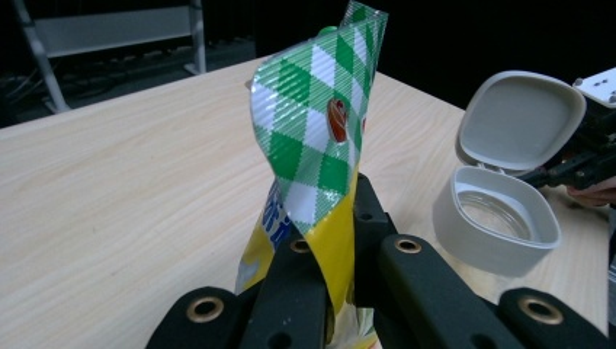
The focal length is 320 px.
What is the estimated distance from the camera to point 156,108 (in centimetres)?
43.5

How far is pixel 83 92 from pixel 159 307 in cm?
181.3

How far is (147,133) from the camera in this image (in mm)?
391

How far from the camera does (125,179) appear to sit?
0.329 m

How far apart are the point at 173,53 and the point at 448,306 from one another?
2.384m

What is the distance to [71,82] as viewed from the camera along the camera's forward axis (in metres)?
1.667

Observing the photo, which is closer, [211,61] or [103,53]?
[103,53]

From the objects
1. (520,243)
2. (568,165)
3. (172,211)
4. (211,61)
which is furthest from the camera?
(211,61)

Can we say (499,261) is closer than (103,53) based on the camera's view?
Yes

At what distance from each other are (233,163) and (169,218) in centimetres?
10.1

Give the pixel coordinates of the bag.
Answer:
[320, 131]

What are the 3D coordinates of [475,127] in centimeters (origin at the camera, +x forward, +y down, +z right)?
(25.6, -3.9, 13.6)

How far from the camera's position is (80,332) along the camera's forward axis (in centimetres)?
21.9

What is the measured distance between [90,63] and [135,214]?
6.413 feet

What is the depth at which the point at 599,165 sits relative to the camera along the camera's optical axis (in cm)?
32.1

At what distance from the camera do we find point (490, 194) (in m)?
0.263

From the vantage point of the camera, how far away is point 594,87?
30.9 cm

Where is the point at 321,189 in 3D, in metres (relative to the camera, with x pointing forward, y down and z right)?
(0.064, 0.003, 0.003)
